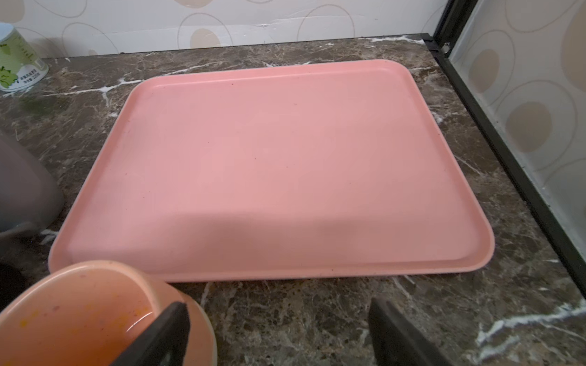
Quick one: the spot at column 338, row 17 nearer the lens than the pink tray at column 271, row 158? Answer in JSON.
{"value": false}
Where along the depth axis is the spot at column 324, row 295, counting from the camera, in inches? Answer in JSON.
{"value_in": 7.5}
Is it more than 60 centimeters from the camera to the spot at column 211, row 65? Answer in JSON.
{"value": false}
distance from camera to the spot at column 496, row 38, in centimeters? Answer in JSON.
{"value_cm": 34.8}
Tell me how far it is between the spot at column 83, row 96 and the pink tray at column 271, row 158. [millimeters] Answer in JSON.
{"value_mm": 316}
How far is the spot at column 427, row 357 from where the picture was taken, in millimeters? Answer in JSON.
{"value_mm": 66}
